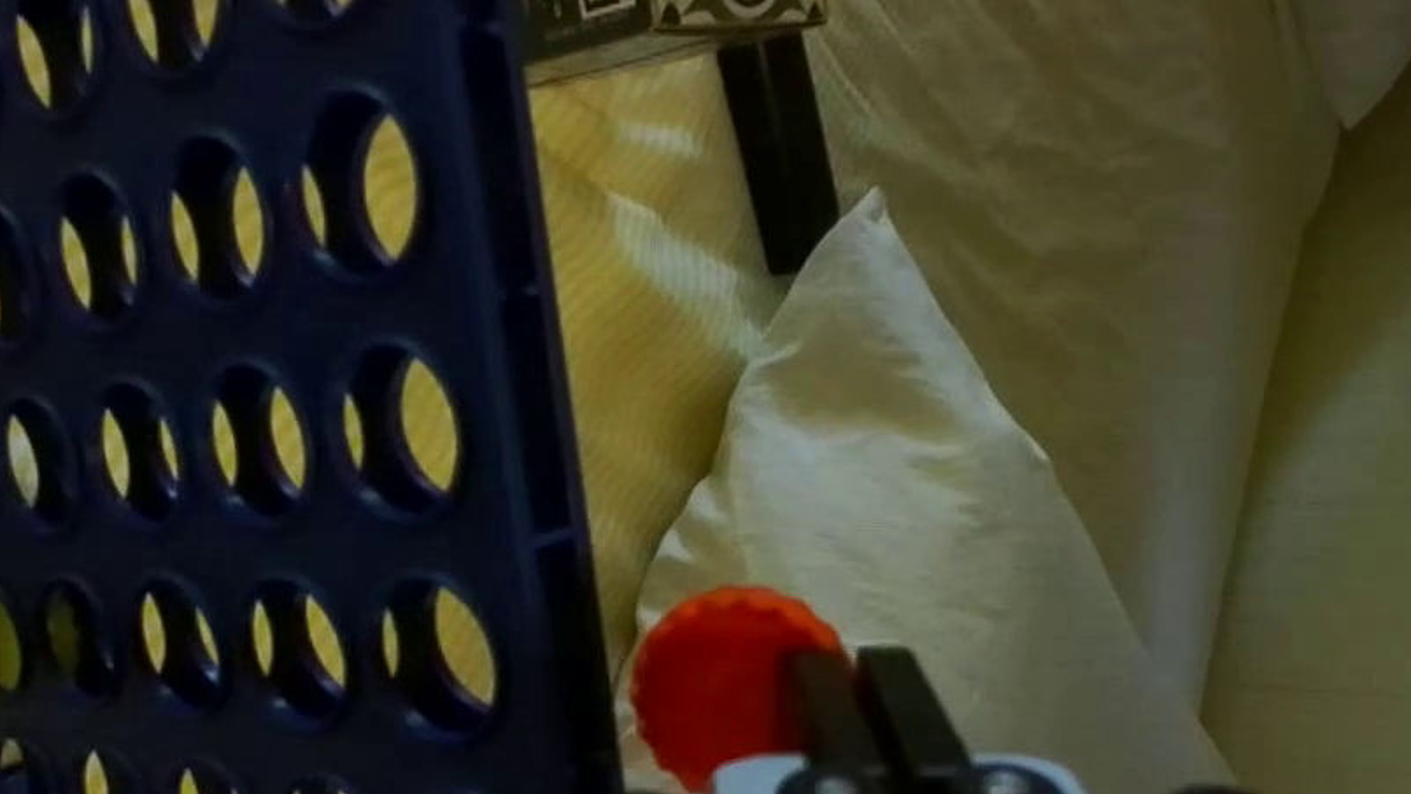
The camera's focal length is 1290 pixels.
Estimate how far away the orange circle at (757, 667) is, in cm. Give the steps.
Actual size ≈ 3.0 cm
Edges: (638, 719), (835, 635)
Apparent size = sqrt((835 - 638)^2 + (719 - 635)^2) = 214 px
Distance = focal length * actual size / apparent size = 1290 * 3.0 / 214 = 18.1 cm
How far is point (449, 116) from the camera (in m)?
0.171
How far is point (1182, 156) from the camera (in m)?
1.139
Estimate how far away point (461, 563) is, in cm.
18.8
